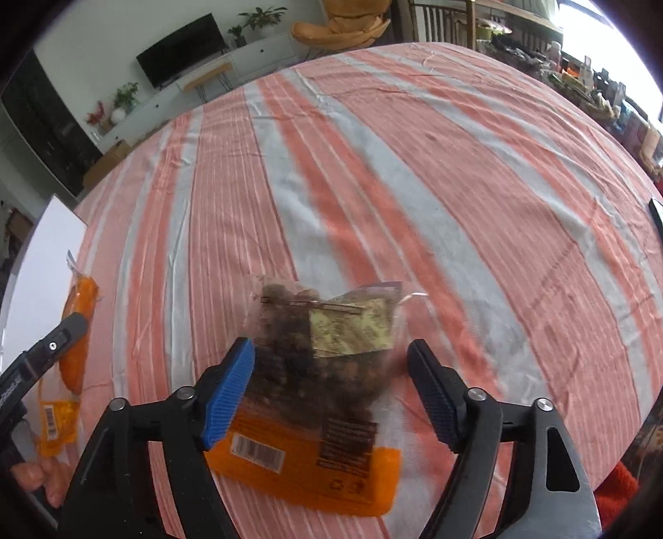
Estimate how far from the lens pixel (460, 321) is. (in centimetres)
Answer:
12.0 cm
Which is closest to the camera between pixel (398, 441) and pixel (503, 109)?
Answer:
pixel (398, 441)
Compared with pixel (154, 428), is pixel (202, 246) farther from the camera?
Answer:
yes
Please tell me the depth of pixel (415, 294) as seen from the camera. (in centimetres)
Answer:
13.3 cm
In this picture, how far from the camera is pixel (200, 402), in centimetres?
Answer:
6.6 cm
Pixel (415, 294) to pixel (460, 321), how far, in centimetres?
Answer:
2.9 cm
